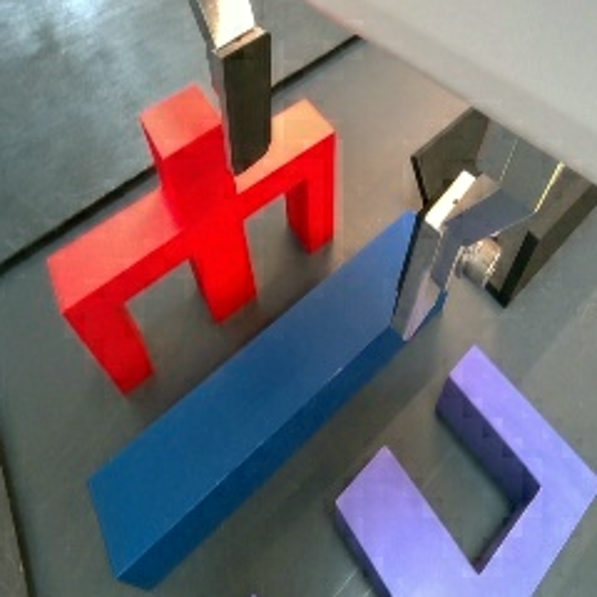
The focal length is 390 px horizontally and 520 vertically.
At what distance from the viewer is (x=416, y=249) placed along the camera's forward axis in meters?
0.117

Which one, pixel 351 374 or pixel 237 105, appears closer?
pixel 237 105

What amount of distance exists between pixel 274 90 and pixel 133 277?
21.8 centimetres

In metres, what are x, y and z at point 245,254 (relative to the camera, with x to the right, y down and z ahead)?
(-0.031, -0.019, 0.229)

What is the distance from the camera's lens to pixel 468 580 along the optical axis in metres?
0.152

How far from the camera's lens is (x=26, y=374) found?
0.240 m

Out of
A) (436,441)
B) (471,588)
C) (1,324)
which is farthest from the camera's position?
(1,324)

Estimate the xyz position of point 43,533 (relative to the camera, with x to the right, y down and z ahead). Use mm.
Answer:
(-132, 91, 199)

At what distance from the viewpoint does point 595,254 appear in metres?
0.254

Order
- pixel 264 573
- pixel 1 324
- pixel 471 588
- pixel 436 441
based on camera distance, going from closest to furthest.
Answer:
pixel 471 588
pixel 264 573
pixel 436 441
pixel 1 324

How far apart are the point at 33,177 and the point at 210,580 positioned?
24.2cm

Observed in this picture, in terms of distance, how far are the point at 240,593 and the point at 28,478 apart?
0.128m

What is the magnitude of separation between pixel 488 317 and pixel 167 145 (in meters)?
0.196

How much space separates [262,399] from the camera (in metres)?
0.185

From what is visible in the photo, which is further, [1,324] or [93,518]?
[1,324]

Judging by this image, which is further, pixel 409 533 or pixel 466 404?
pixel 466 404

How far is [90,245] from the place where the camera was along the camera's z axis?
0.193m

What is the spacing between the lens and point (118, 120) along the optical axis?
29.7cm

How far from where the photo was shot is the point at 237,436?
0.177 meters

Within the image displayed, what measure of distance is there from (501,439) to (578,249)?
0.142 meters

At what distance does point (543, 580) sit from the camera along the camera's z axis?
17.7 cm

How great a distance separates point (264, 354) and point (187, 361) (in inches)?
2.65

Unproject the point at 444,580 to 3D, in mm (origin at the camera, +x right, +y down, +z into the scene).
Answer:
(58, 84, 153)
